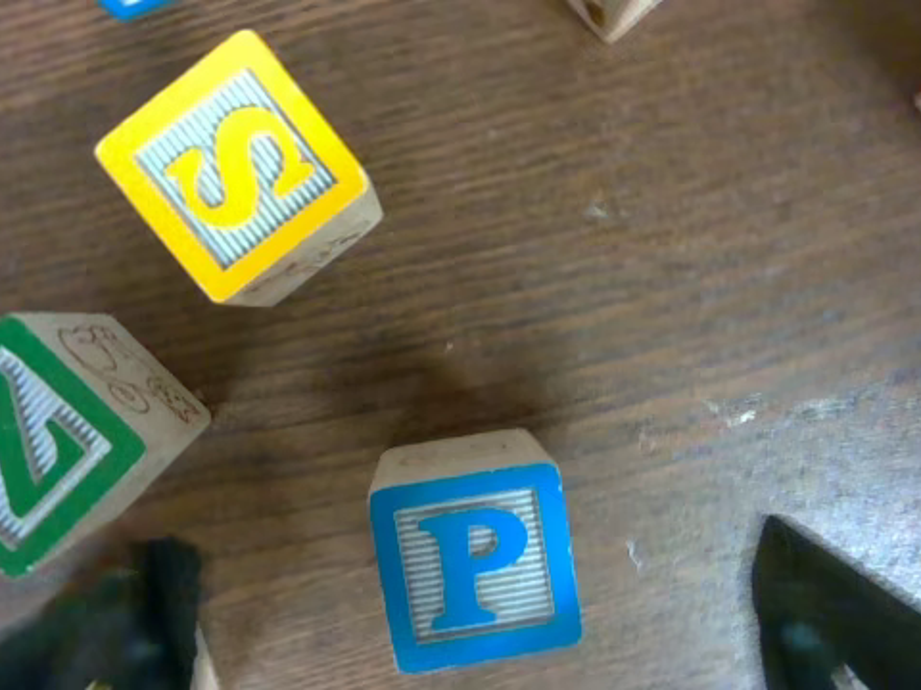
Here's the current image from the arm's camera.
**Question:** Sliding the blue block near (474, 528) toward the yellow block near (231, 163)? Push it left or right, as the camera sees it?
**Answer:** left

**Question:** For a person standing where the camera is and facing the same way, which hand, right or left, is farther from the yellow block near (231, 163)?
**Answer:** right

